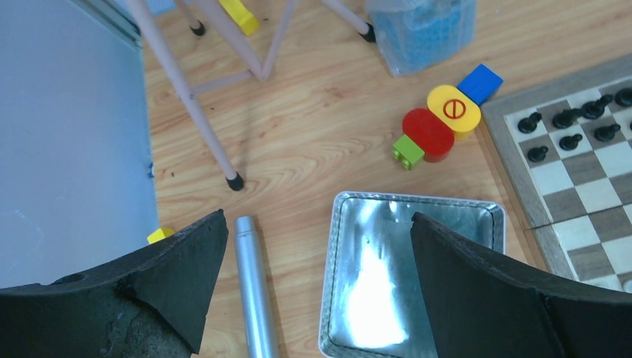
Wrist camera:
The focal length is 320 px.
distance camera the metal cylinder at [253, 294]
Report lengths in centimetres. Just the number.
37.0
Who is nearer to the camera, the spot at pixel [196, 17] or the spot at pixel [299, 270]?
spot at pixel [299, 270]
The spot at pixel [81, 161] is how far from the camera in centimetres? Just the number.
40.3
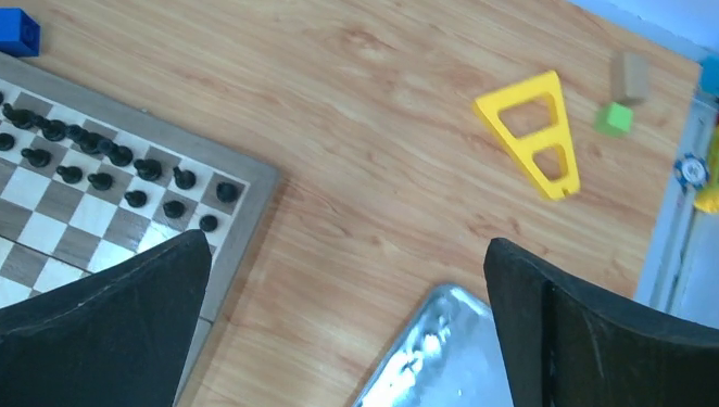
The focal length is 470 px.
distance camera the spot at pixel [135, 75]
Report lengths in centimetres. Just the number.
44.5
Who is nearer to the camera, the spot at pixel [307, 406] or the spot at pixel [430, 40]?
spot at pixel [307, 406]
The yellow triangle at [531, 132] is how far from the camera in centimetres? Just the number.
47.9
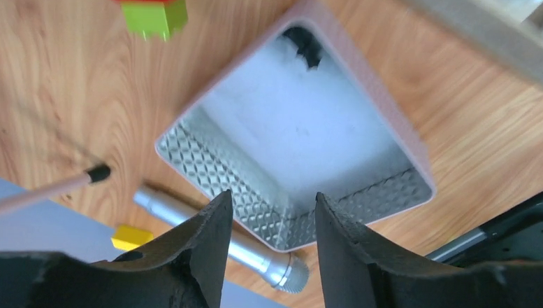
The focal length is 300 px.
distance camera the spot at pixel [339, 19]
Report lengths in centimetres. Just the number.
21.1
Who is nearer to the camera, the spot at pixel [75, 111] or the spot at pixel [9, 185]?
spot at pixel [75, 111]
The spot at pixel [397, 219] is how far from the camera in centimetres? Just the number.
31.8
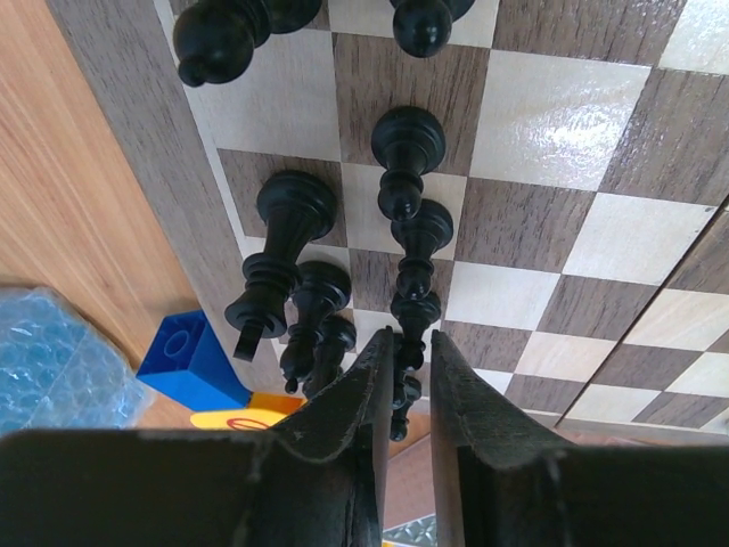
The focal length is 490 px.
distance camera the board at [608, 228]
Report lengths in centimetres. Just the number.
11.6
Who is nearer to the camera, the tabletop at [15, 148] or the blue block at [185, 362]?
tabletop
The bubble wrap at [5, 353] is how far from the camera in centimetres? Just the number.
22.2
